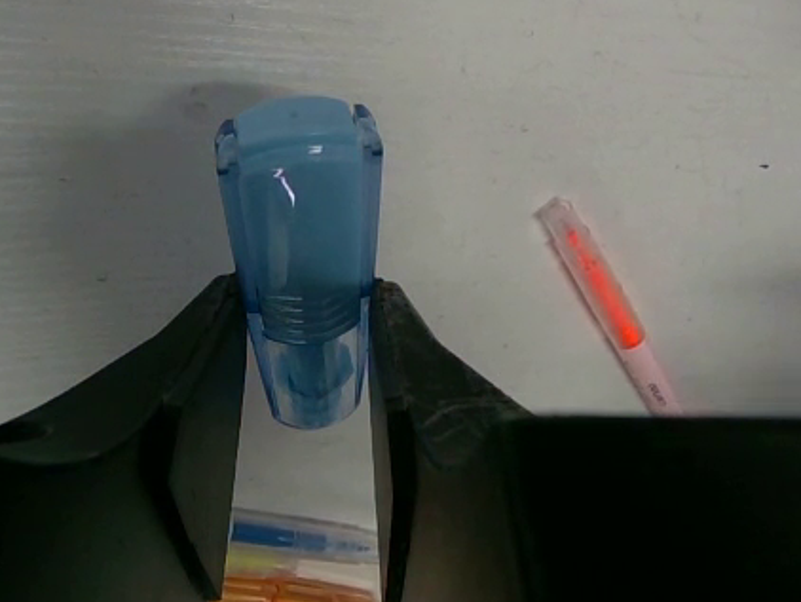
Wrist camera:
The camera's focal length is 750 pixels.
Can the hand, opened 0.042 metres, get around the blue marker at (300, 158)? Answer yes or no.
Yes.
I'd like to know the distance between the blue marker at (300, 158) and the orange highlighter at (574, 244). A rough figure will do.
Approx. 0.11 metres.
